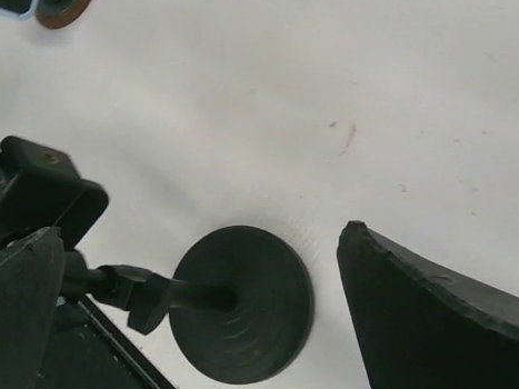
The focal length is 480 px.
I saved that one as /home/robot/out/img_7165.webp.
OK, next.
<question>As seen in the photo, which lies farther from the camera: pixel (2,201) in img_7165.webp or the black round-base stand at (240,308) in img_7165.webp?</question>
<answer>the black round-base stand at (240,308) in img_7165.webp</answer>
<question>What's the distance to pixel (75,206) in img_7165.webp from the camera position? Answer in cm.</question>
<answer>around 21.2 centimeters</answer>
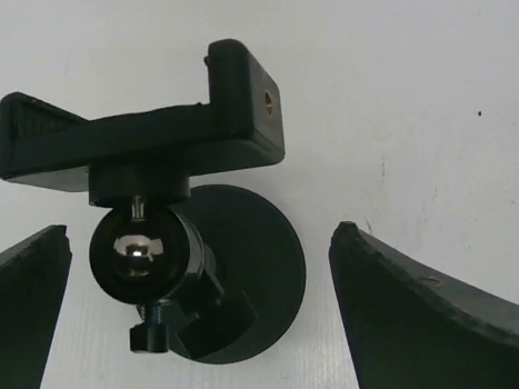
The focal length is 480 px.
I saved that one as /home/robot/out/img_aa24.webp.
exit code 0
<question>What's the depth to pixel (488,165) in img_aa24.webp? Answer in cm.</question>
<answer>around 33.2 centimeters</answer>
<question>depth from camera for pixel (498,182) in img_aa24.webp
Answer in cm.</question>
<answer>around 33.0 centimeters</answer>
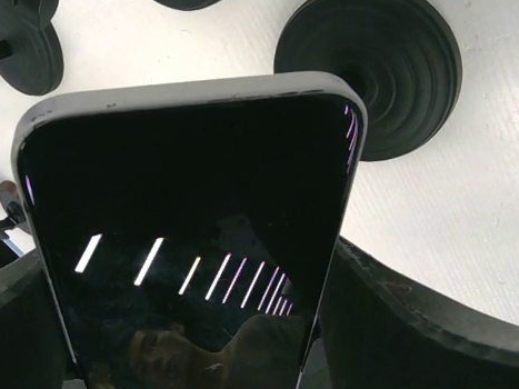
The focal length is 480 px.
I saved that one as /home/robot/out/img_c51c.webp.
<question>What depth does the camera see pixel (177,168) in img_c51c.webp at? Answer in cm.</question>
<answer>around 9.2 centimeters</answer>
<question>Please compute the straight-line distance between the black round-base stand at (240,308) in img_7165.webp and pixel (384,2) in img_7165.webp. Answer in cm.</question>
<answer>around 26.3 centimeters</answer>
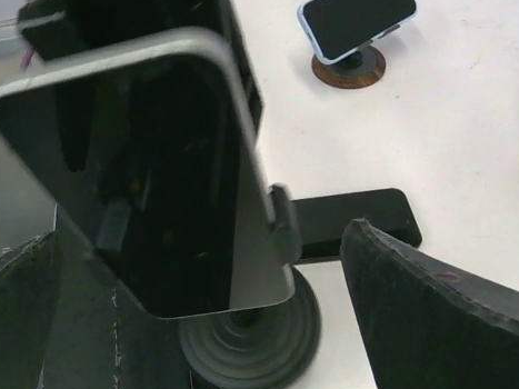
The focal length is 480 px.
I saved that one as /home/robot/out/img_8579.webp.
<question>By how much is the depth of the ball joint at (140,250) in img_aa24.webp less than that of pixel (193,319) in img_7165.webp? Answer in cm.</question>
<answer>23.4 centimeters</answer>
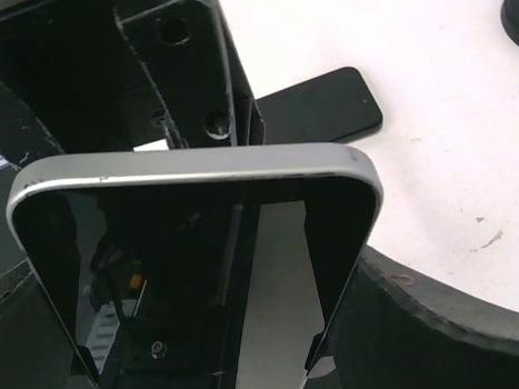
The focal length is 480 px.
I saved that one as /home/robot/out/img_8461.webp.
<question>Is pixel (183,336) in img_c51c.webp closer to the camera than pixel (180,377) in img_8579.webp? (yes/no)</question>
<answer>yes</answer>
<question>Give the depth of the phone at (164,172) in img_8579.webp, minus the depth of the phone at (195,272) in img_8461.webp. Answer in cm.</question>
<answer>3.9 centimeters</answer>
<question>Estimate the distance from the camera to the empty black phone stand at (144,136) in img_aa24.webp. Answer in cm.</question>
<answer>around 11.1 centimeters</answer>
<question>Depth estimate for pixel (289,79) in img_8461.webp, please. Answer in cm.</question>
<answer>around 45.3 centimeters</answer>
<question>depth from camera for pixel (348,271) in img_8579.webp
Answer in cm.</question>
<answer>around 14.7 centimeters</answer>
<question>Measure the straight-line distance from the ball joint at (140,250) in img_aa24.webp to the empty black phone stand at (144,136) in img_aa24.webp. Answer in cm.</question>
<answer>around 3.1 centimeters</answer>
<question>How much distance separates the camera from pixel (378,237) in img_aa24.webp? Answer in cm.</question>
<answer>around 32.4 centimeters</answer>
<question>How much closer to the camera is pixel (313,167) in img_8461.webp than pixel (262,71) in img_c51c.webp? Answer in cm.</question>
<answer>25.0 centimeters</answer>
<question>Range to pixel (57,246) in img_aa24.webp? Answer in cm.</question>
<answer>around 13.1 centimeters</answer>
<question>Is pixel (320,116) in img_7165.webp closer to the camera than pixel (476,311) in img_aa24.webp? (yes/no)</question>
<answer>no</answer>
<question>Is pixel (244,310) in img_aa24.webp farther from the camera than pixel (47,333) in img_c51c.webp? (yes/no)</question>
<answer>yes</answer>
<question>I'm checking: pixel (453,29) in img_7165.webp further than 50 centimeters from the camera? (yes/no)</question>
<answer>no</answer>
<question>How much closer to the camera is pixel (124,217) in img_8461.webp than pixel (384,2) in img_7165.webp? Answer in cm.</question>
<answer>29.8 centimeters</answer>
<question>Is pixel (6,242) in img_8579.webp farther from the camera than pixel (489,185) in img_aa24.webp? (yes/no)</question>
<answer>yes</answer>
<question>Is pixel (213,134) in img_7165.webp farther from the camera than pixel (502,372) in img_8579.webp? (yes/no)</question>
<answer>yes</answer>
